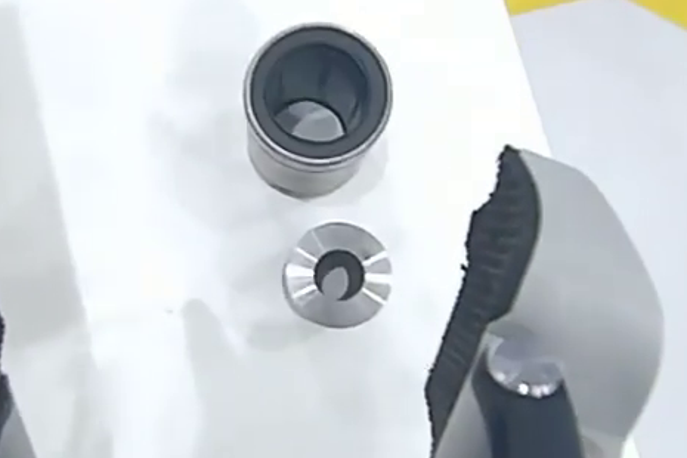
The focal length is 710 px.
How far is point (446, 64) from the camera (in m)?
0.313
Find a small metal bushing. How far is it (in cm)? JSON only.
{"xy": [318, 95], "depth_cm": 29.3}
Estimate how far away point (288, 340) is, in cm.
29.8
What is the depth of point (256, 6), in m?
0.321
